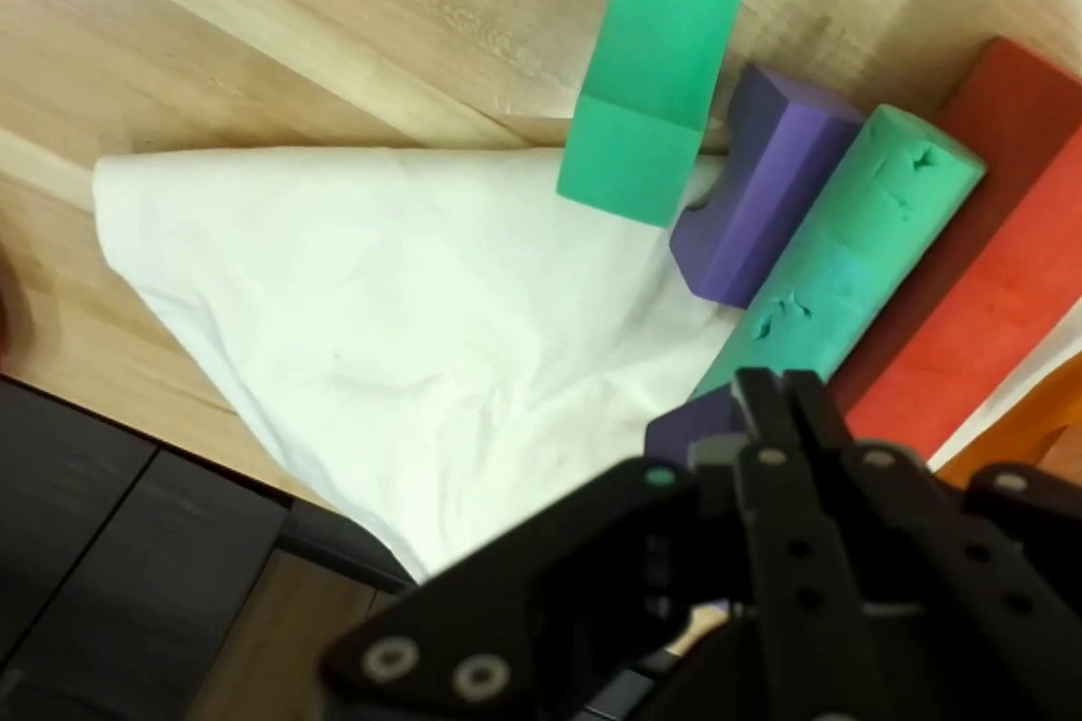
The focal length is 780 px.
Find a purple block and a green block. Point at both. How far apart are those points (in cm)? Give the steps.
Purple block: at (794, 126), depth ≈ 24.5 cm
Green block: at (638, 128), depth ≈ 22.2 cm
Gap across the image ≈ 4.9 cm
Depth gap = 24.5 - 22.2 = 2.3 cm
Total distance = sqrt(gap across the image^2 + depth gap^2) = sqrt(4.9^2 + 2.3^2) = 5.4 cm
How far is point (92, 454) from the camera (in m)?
2.06
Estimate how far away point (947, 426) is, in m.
0.25
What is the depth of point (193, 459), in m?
2.22
